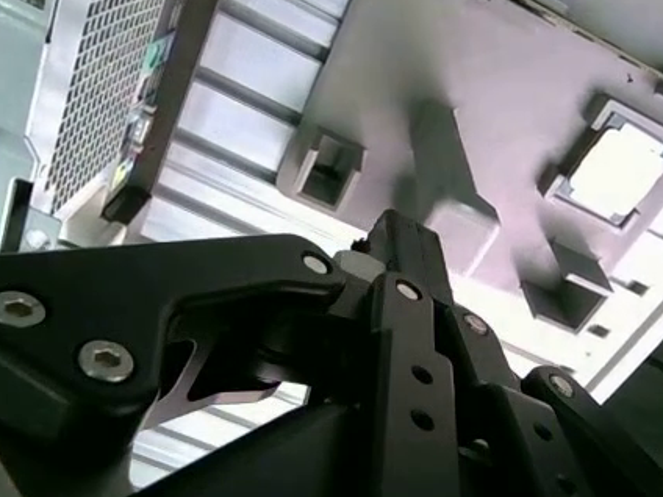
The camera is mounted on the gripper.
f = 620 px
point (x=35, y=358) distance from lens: 7 cm
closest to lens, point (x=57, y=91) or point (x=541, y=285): Point (x=57, y=91)
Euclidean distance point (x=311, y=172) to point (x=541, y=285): 17 cm
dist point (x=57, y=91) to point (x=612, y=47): 27 cm
